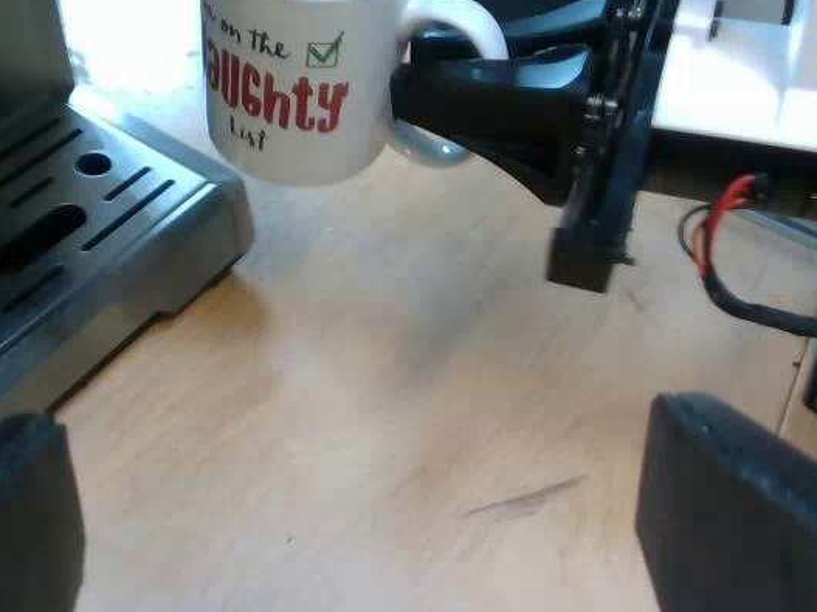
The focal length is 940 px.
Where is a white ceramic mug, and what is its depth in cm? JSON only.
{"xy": [315, 0], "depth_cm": 30.4}
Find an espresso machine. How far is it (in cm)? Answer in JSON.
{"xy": [13, 228], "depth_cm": 44.9}
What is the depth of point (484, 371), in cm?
49.6
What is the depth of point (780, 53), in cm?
30.4
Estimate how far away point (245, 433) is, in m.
0.451
